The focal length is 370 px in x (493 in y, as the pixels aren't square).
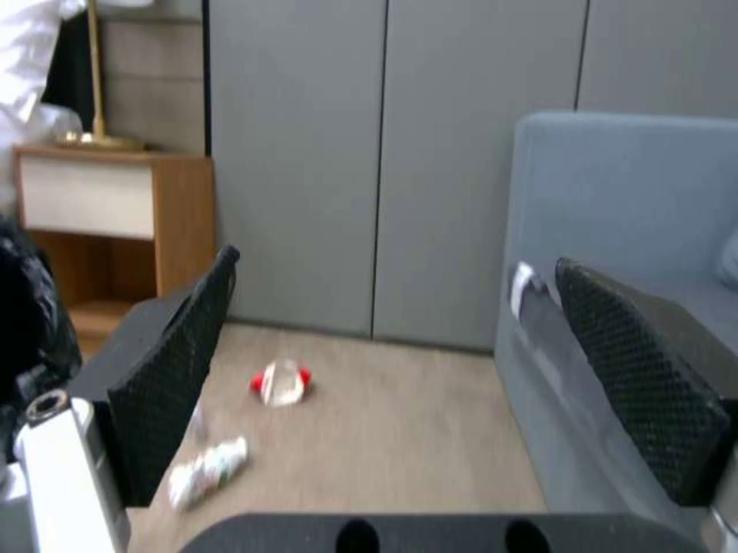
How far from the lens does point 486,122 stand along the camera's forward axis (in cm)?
108.0

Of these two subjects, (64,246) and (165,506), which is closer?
(165,506)

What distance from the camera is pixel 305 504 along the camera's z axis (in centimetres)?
63.5

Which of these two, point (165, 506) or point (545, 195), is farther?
point (545, 195)

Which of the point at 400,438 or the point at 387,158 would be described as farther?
the point at 387,158

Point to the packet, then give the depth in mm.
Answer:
(280, 381), 905 mm

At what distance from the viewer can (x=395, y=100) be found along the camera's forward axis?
3.587 feet

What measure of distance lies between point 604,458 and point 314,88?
99.6 centimetres

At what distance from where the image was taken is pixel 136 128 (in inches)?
46.81

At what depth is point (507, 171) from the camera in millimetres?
1097

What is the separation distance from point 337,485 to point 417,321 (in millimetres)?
604

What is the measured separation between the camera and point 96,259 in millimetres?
1191

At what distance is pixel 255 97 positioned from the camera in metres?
1.135

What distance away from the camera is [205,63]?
113.2 cm

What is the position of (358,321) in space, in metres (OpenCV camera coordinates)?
(-0.037, 0.111, 1.238)

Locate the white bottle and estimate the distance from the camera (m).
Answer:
(210, 468), 0.635 m

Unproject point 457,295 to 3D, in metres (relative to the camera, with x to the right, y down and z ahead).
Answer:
(0.277, 0.044, 1.182)

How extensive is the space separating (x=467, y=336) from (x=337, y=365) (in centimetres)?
43.1

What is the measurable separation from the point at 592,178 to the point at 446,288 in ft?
1.506
